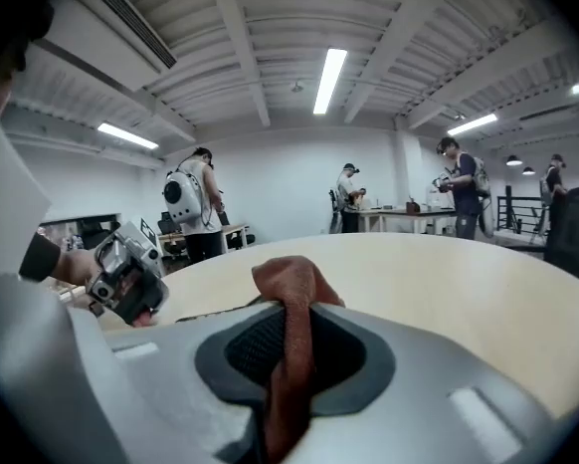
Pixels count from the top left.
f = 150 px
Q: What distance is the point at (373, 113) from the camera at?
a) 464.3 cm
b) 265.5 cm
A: b
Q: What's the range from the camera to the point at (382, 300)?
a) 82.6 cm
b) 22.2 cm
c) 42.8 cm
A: b
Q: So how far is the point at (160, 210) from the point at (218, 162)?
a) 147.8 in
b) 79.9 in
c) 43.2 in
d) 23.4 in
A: b
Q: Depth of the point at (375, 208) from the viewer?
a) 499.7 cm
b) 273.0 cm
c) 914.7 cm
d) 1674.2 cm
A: b
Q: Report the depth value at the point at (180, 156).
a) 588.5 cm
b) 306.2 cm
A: b
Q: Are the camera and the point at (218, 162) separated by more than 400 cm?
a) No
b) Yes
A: a
